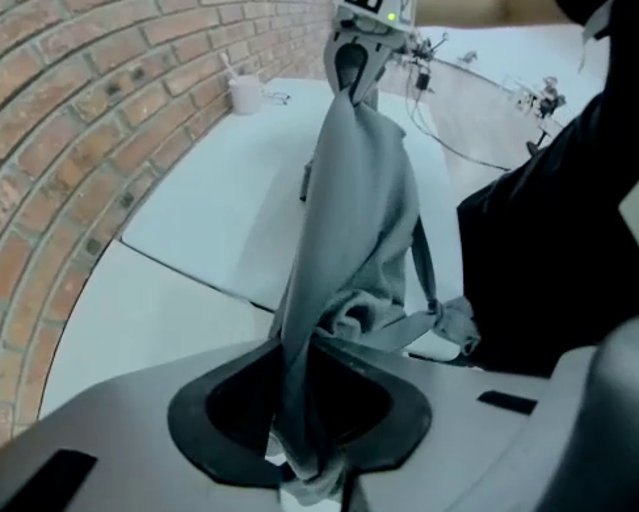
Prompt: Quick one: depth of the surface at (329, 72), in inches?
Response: 9.0 inches

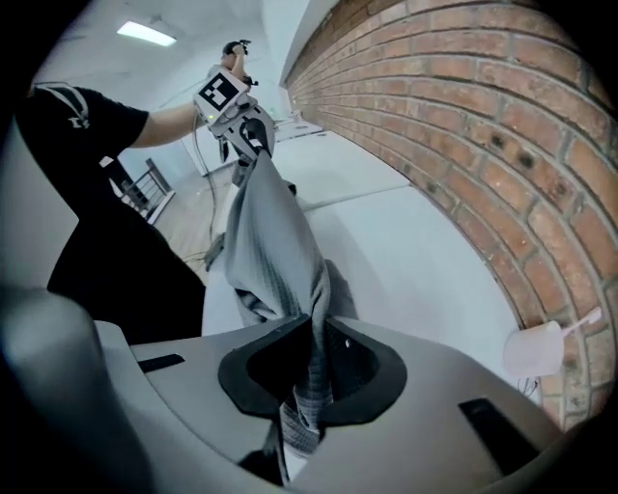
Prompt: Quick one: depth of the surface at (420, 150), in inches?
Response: 11.9 inches

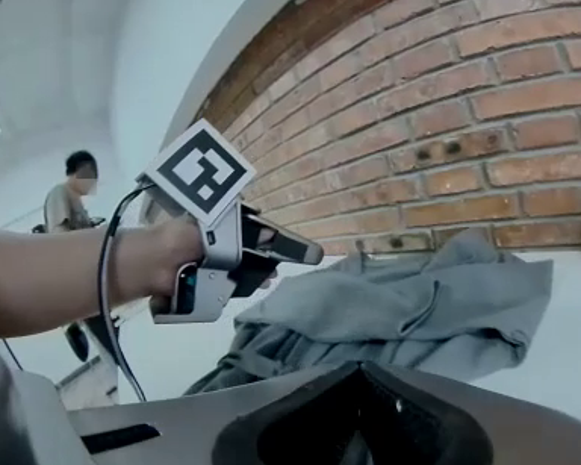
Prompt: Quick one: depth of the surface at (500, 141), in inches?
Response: 10.5 inches

